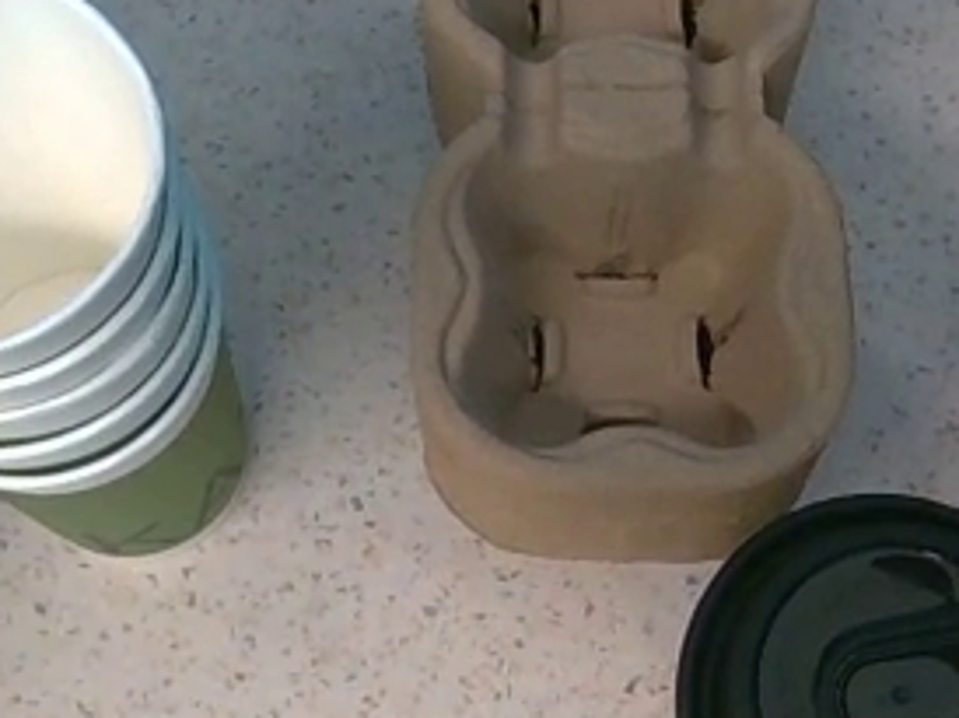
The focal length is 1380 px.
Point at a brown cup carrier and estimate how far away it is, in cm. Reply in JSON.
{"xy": [610, 169], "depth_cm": 34.5}
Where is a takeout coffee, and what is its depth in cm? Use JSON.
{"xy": [890, 702], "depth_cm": 27.5}
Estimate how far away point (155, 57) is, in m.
0.466
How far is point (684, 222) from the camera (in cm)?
36.2
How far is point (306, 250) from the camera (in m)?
0.442
